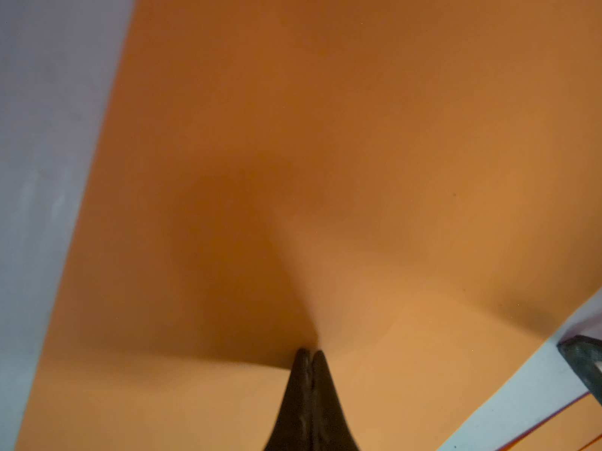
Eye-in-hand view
viewer distance to the surface at column 381, row 108: 6 cm
estimated depth of the surface at column 22, row 337: 6 cm
the surface at column 395, row 186 distance from lens: 7 cm
estimated depth of the surface at column 567, row 178: 8 cm
the surface at column 330, row 331 camera distance: 9 cm
the surface at column 509, row 344 depth: 12 cm
